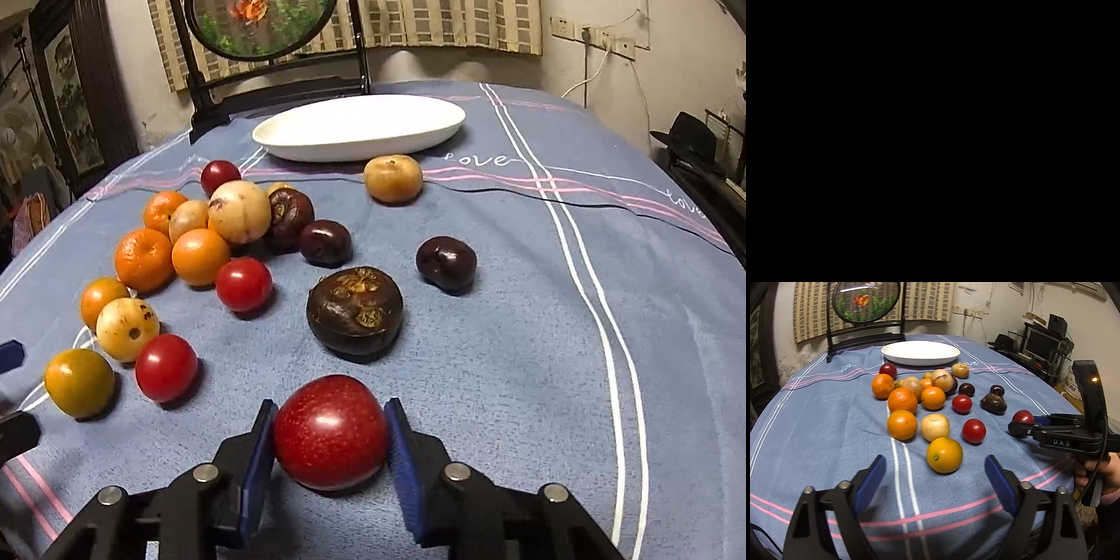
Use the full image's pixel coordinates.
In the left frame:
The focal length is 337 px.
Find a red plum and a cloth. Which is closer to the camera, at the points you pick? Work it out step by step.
Red plum: at (330, 433), depth ≈ 9.2 cm
Cloth: at (502, 349), depth ≈ 13.7 cm
Depths: 9.2 < 13.7
Answer: red plum
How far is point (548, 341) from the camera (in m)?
0.13
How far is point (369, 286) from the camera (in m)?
0.15
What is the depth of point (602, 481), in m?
0.09
